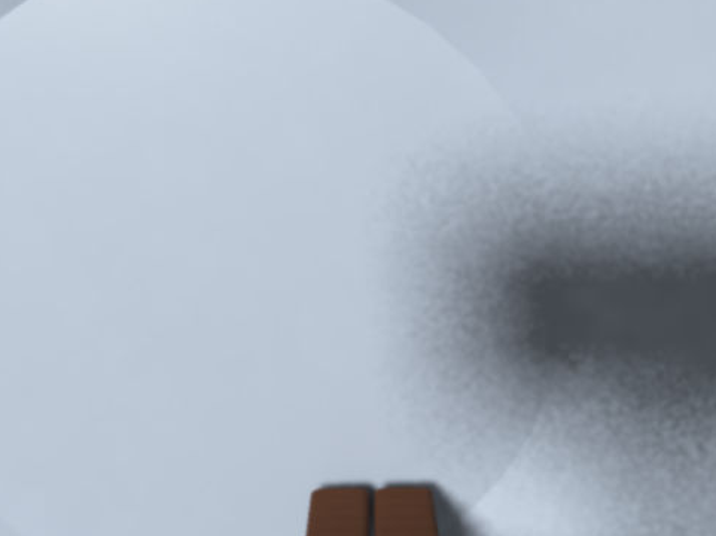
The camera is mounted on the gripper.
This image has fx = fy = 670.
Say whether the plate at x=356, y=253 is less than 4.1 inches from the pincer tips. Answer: yes
